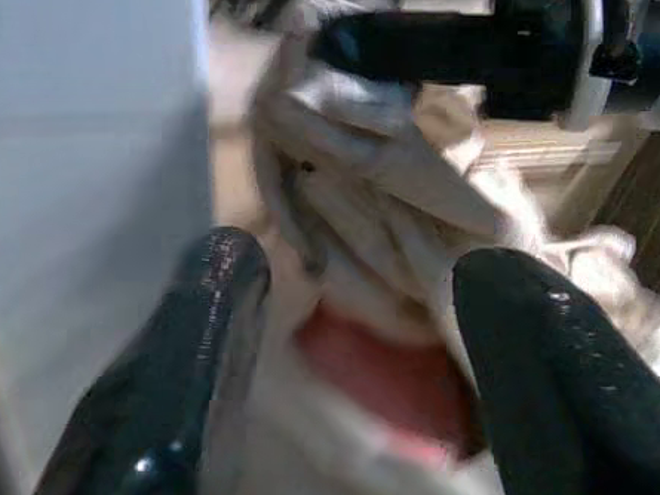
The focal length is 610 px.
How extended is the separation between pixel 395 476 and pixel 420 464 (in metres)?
0.014

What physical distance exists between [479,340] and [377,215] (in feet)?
0.739

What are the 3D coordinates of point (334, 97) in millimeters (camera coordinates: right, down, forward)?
(2, -68, 269)

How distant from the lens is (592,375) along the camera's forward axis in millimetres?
66

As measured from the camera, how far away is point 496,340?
0.084m

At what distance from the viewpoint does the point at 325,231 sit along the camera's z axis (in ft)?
1.089

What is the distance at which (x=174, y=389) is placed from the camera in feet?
0.207

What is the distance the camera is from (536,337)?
2.92 inches

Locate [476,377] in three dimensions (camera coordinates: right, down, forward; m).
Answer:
(0.022, 0.019, 0.093)

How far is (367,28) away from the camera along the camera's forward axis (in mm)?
256

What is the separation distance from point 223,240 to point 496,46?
0.184 meters

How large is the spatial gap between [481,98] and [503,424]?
7.76 inches

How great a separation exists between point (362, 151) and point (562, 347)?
218 mm

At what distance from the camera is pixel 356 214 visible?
1.034ft

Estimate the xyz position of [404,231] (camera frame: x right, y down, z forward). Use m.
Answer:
(0.037, -0.008, 0.307)

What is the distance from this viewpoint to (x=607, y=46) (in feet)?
0.709

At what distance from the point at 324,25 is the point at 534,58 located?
0.090m

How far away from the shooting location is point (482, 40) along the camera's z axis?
0.780 ft
